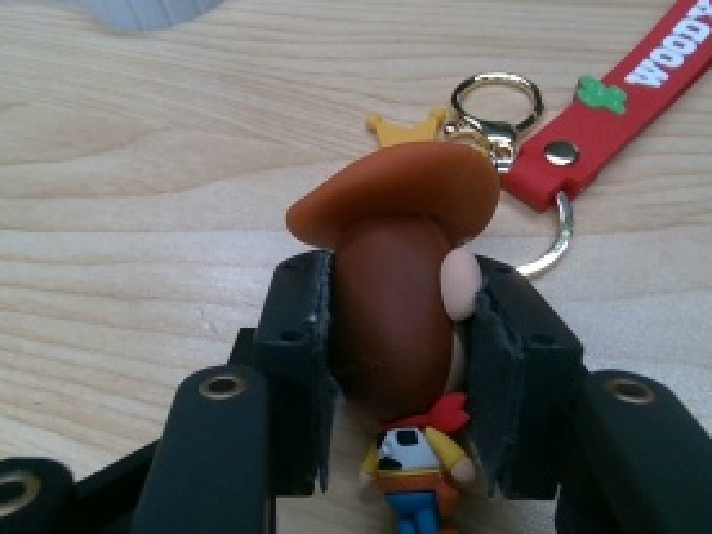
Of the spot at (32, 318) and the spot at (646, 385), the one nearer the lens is the spot at (646, 385).
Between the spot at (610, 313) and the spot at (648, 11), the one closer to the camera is the spot at (610, 313).
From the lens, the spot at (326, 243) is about 99 mm away.
